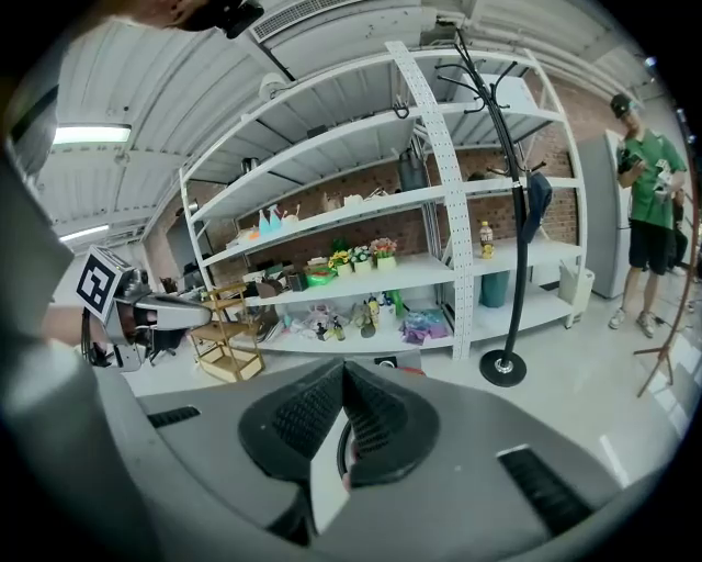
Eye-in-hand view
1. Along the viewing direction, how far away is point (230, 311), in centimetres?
Depth: 194.0 cm.
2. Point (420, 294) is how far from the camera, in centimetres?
Point (420, 294) sits about 145.6 cm away.
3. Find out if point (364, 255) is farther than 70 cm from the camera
Yes.
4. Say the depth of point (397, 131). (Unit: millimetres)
Estimated at 715 mm.
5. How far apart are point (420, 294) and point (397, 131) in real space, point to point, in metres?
Roughly 1.277 m.
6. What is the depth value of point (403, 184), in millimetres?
Point (403, 184) sits about 769 mm away.
